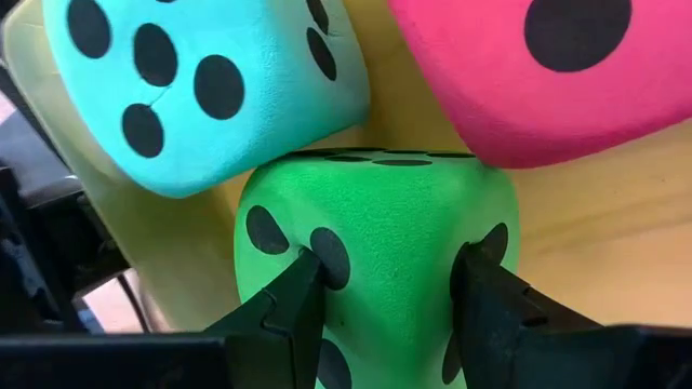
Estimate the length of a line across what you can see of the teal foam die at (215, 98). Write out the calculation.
Physical size ≈ 10.1 cm
Edge pixels: (70, 98), (369, 98)
Size in the image = 369 - 70 = 299 px
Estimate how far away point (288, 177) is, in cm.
9.7
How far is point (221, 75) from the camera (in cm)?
9.1
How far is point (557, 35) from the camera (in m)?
0.07
